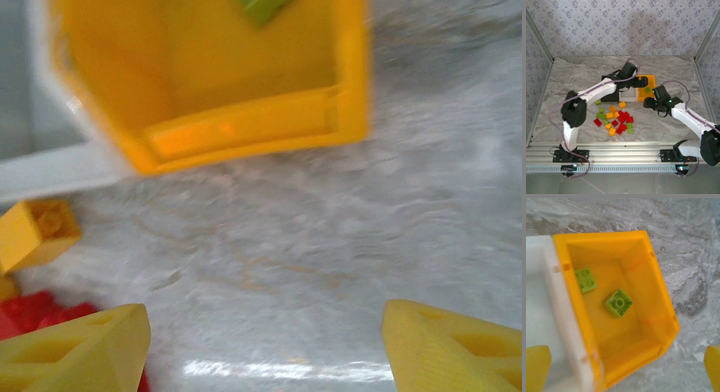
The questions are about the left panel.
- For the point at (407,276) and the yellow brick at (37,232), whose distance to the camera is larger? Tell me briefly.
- The yellow brick at (37,232) lies farther out.
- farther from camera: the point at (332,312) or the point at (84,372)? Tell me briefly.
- The point at (332,312), I'd say.
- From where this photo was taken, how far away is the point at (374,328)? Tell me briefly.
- About 0.166m.
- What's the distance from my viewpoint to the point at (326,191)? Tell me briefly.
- That's 0.174m.
